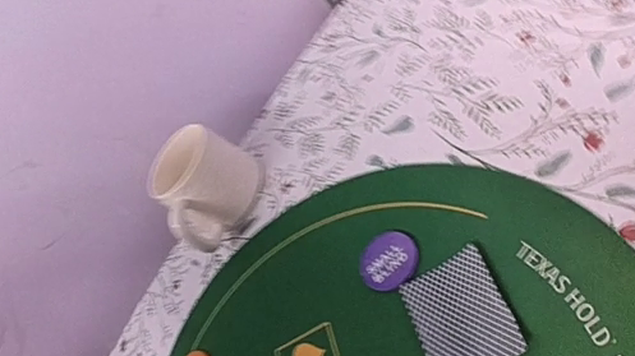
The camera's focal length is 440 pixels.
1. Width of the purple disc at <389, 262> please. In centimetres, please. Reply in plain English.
The width of the purple disc at <389, 262> is 4.7 cm.
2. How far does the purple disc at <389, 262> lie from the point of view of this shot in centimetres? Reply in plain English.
The camera is separated from the purple disc at <389, 262> by 31.8 cm.
